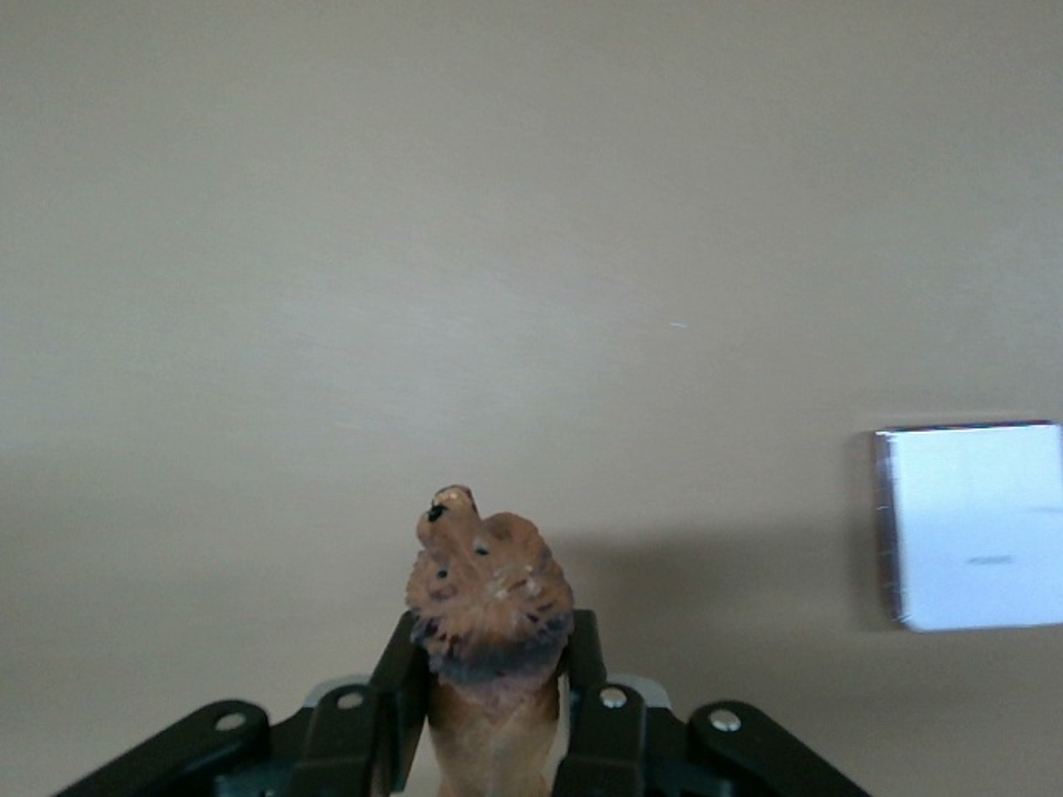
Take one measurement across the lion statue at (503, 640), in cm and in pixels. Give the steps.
Physical span ≈ 3.0 cm
Edges: (416, 640), (567, 640)
Span in the image = 567 - 416 = 151 px
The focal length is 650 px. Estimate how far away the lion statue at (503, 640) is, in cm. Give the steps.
Distance = focal length · physical span / span in the image = 650 · 3.0 / 151 = 12.9 cm
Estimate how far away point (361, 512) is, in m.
0.293
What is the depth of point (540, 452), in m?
0.291
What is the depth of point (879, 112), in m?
0.291
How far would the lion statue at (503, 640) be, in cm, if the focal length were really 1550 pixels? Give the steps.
Distance = focal length · physical span / span in the image = 1550 · 3.0 / 151 = 30.8 cm
